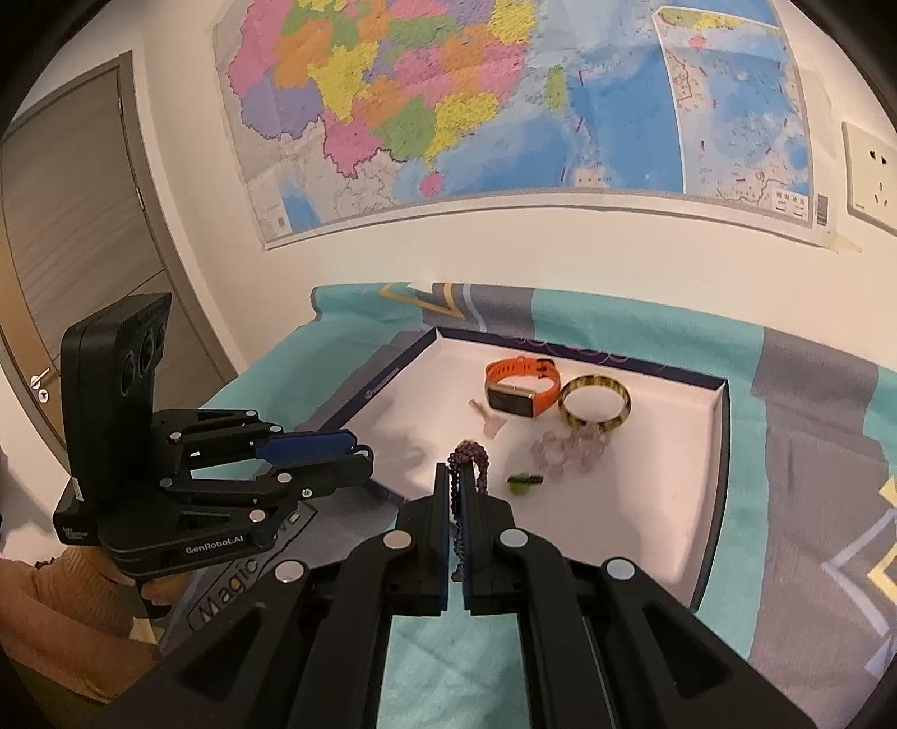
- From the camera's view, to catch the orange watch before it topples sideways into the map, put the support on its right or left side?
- Left.
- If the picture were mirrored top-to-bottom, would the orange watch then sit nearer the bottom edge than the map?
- No.
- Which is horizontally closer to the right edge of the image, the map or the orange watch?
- The orange watch.
